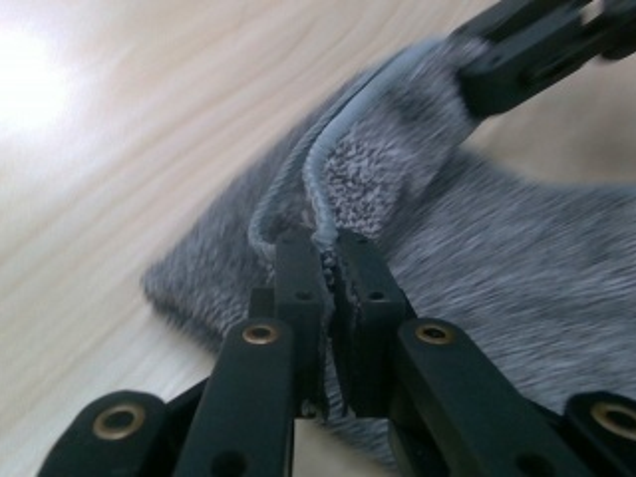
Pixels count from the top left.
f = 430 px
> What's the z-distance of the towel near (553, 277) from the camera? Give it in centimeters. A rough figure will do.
17 cm
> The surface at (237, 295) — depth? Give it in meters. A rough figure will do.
0.13 m
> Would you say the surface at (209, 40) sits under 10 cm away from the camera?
no
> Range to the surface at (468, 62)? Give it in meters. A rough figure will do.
0.14 m
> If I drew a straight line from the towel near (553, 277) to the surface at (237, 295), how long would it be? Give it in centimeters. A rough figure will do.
12 cm
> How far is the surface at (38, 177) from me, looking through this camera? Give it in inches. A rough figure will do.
6 in
